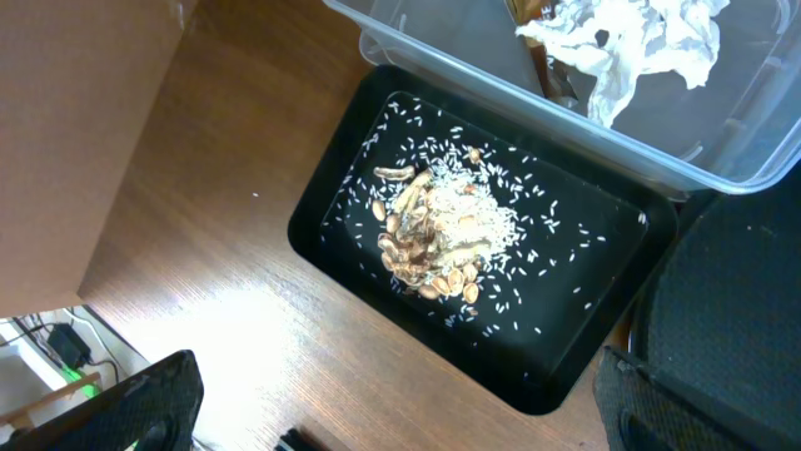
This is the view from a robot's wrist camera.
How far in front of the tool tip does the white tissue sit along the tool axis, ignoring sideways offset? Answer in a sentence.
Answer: Only counting the approach direction, the white tissue is forward of the fingertip plane by 238 mm.
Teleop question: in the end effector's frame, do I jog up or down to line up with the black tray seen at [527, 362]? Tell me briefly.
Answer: Go down.
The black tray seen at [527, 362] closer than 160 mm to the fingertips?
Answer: No.
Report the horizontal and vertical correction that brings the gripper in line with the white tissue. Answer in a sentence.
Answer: Pointing the fingers straight at the white tissue calls for a shift of 181 mm right and 71 mm up.
